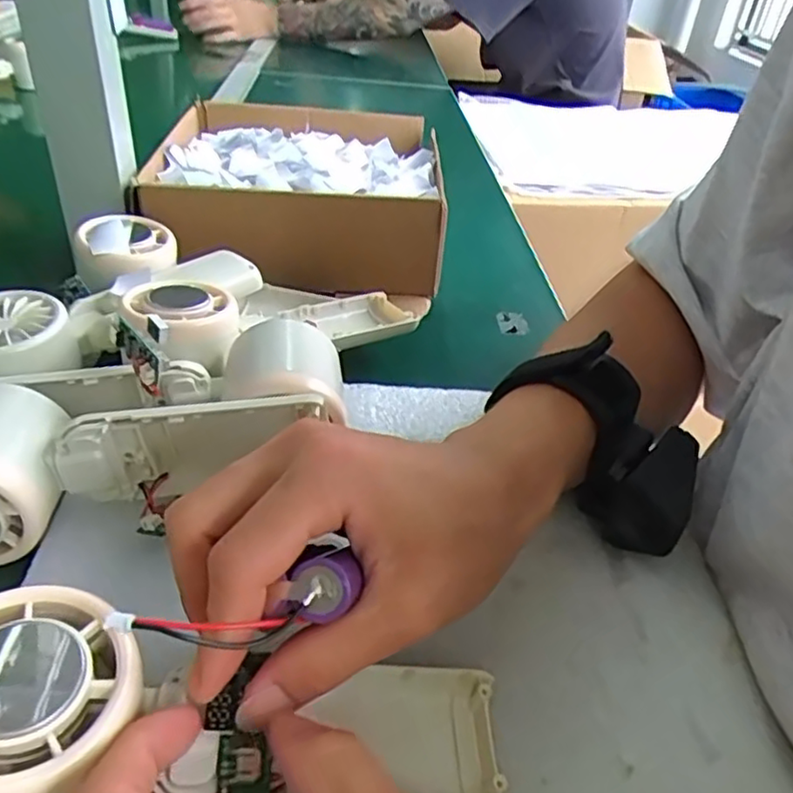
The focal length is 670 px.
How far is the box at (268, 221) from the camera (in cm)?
51.4
